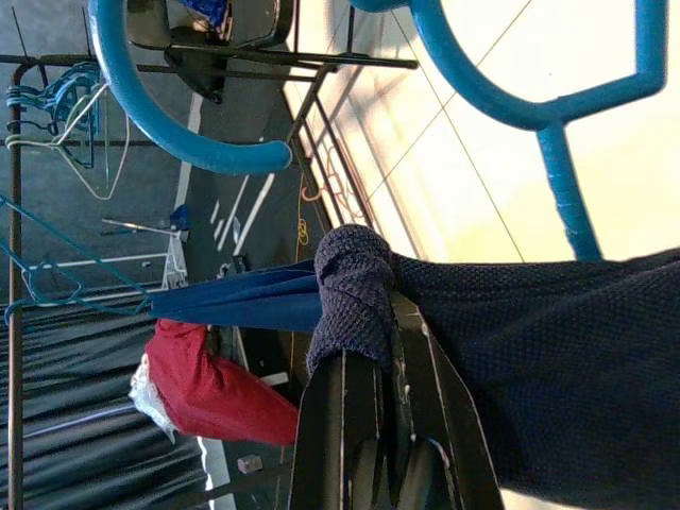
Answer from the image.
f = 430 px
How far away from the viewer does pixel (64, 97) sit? 96 centimetres
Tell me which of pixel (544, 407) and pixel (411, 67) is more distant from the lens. pixel (411, 67)
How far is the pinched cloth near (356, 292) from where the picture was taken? 9 centimetres
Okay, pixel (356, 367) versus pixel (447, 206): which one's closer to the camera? pixel (356, 367)
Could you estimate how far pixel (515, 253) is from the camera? 94 centimetres
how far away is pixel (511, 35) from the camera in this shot 90 centimetres
